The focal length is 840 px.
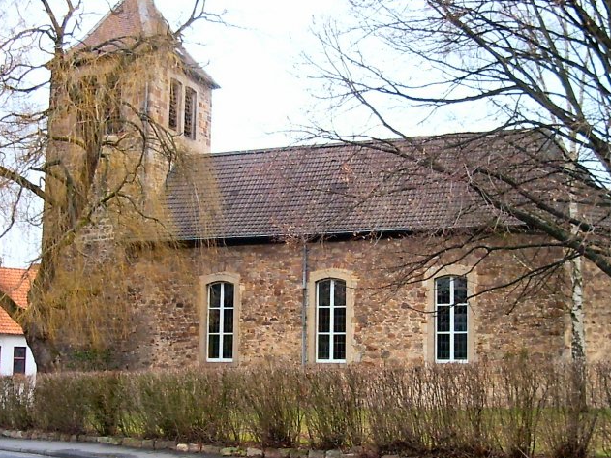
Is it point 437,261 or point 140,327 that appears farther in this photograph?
point 140,327

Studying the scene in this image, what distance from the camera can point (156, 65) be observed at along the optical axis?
72.0 ft

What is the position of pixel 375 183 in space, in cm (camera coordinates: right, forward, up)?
(121, 1461, 79)

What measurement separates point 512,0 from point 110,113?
1151 cm

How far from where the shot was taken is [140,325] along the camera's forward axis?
2641cm

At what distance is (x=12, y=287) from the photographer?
22.0 metres

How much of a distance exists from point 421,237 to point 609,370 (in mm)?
6185

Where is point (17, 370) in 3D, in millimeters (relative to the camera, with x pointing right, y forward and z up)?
(-14573, 42501, -7166)

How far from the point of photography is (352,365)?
1411 centimetres

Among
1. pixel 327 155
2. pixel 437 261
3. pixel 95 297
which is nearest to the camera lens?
pixel 437 261

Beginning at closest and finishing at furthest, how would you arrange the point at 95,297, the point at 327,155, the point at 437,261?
1. the point at 437,261
2. the point at 95,297
3. the point at 327,155

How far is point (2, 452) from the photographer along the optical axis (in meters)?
17.2

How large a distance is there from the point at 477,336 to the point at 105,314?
32.7 ft

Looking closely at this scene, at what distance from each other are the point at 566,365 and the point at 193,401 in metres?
7.26

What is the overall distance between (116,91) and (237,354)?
27.6ft

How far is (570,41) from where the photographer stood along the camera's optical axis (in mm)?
14461

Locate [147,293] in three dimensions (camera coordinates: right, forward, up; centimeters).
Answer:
(-496, 2636, -204)

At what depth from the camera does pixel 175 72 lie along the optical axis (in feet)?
75.3

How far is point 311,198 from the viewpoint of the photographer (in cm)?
2394

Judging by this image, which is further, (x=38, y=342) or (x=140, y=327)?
(x=140, y=327)

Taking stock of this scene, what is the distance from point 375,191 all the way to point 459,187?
138 cm

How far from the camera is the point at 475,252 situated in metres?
22.0

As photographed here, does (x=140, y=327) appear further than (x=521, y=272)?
Yes
